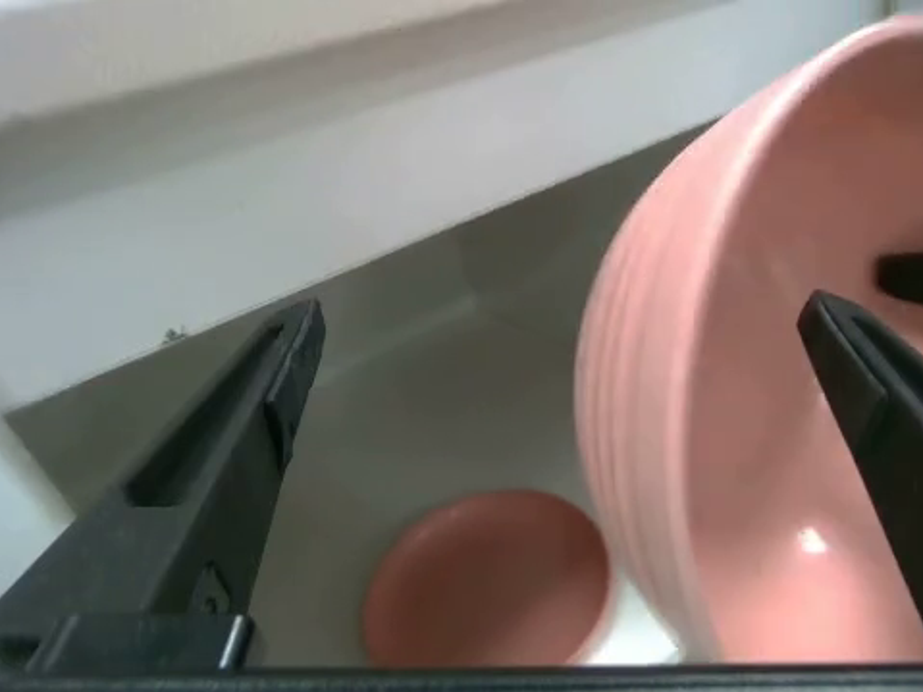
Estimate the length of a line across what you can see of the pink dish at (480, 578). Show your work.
True size ≈ 16.4 cm
Opposite edges: (370, 580), (609, 576)
Size in pixels = √((609 − 370)² + (580 − 576)²) = 239 px
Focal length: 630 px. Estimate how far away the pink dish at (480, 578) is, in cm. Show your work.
Distance from the camera = focal length × true size ÷ size in pixels = 630 × 16.4 ÷ 239 = 43.2 cm
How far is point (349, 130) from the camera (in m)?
0.173
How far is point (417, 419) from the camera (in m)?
0.620
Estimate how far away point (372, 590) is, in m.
0.429
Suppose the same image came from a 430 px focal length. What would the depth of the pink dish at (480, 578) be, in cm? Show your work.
Distance from the camera = focal length × true size ÷ size in pixels = 430 × 16.4 ÷ 239 = 29.5 cm
